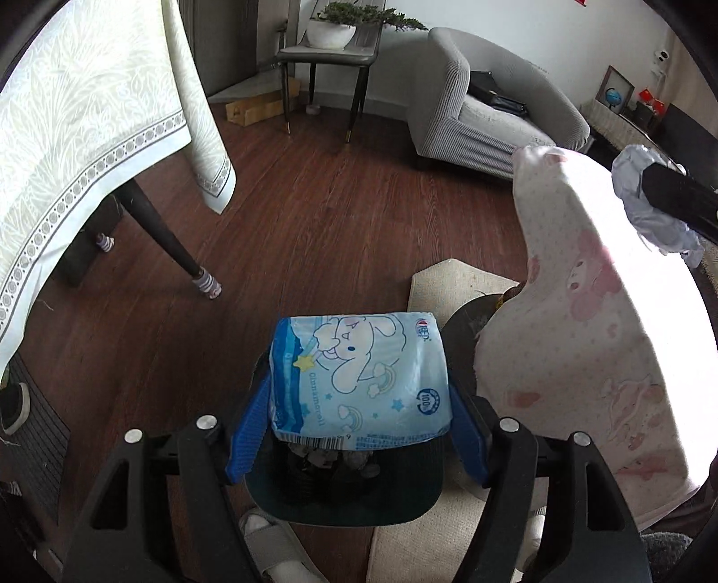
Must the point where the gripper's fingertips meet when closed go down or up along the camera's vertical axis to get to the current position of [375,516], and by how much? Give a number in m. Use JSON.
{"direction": "down", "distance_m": 0.223}

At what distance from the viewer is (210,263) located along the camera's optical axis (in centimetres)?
69.5

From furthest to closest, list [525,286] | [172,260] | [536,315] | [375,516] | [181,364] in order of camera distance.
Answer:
[172,260] > [181,364] > [375,516] > [525,286] > [536,315]

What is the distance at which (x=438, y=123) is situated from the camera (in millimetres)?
809

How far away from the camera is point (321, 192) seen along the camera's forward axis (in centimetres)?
90.4

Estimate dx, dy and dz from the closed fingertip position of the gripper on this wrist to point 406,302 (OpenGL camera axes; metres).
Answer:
(0.129, 0.022, -0.579)

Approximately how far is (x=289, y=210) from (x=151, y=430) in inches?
29.52

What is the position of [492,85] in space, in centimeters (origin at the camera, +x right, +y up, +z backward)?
(63.6, 98.8, -88.3)

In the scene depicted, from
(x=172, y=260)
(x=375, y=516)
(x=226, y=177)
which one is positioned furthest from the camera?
(x=172, y=260)

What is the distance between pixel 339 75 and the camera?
119.9 centimetres

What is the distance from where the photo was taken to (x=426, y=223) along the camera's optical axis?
2.899 feet

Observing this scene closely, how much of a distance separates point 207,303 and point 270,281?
0.177 metres

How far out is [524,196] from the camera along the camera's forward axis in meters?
0.219

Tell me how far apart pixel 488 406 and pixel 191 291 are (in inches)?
29.26

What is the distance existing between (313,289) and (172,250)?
0.359 metres

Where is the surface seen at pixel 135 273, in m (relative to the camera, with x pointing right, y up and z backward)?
(-0.677, 0.072, -0.641)

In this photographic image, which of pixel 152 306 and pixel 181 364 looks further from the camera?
pixel 152 306

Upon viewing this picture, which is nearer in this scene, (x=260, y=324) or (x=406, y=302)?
(x=260, y=324)

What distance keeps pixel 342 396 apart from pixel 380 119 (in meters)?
1.623

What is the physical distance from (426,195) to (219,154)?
2.654ft

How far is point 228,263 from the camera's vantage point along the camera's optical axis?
0.704 meters

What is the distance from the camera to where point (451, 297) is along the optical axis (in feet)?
2.357

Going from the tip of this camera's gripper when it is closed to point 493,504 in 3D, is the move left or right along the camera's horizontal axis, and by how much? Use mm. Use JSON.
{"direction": "right", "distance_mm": 31}

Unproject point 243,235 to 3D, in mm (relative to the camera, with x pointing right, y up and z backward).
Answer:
(-338, 186, -764)

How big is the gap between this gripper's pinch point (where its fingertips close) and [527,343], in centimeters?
13.5

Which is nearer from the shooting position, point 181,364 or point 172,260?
point 181,364

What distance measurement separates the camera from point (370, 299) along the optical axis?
70.2 centimetres
